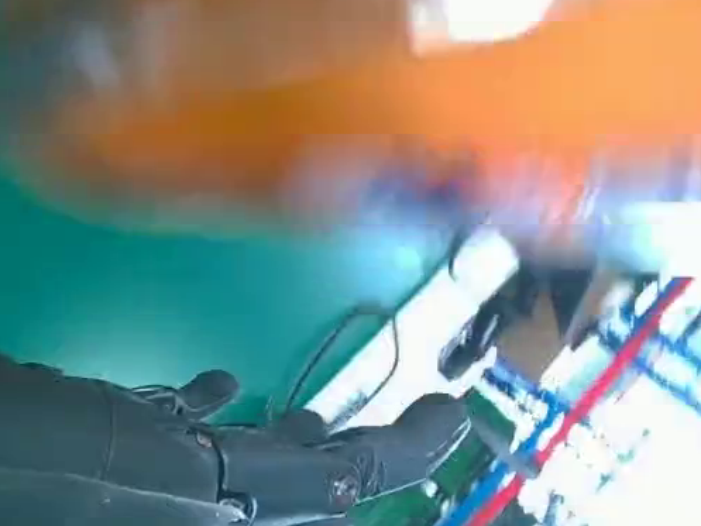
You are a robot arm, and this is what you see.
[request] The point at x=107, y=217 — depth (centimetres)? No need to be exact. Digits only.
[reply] 35
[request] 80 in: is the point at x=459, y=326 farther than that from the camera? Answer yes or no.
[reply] no
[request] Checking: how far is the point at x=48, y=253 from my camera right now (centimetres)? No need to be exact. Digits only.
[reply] 34
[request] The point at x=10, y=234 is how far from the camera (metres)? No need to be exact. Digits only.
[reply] 0.31
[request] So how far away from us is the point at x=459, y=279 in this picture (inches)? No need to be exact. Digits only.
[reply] 33
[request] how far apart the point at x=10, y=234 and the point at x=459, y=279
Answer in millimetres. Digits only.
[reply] 621
